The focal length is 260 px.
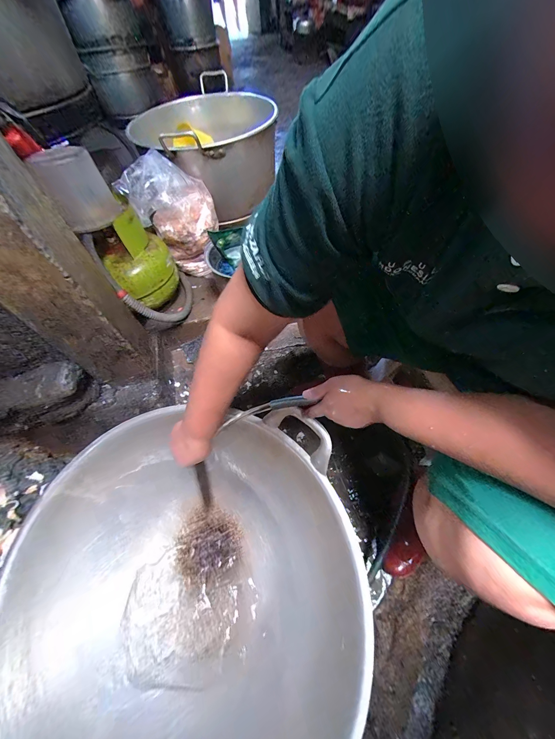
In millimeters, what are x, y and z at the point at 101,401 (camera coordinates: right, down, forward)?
(-471, 86, 701)

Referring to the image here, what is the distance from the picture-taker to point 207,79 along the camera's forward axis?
1.010m

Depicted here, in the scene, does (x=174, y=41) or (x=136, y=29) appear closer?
(x=136, y=29)

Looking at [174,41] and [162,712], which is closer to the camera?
[162,712]

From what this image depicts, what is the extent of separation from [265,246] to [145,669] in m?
0.840

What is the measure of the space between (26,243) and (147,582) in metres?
0.736

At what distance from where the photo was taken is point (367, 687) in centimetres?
38.8

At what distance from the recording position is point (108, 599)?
58.6 cm

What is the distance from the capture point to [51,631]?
1.711ft

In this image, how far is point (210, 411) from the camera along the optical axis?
409 millimetres

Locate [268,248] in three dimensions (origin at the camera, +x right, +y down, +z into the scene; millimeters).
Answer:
(-8, -112, 244)

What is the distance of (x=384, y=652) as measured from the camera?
0.522 m

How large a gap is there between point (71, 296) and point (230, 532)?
0.636 meters

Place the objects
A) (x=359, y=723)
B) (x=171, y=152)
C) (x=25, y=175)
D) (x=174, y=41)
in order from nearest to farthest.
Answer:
(x=359, y=723)
(x=25, y=175)
(x=171, y=152)
(x=174, y=41)

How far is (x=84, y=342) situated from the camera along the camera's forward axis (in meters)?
0.575

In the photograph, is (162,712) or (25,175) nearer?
(25,175)

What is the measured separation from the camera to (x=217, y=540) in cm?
66.6

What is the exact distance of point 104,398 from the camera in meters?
0.704

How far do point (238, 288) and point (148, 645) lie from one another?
776 mm

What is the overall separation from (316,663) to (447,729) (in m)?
0.213

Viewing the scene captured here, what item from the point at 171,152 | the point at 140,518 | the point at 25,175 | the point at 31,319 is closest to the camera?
the point at 25,175

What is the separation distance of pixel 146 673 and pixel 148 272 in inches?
36.72

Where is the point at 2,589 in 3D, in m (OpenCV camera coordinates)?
(-0.526, 0.421, 0.501)
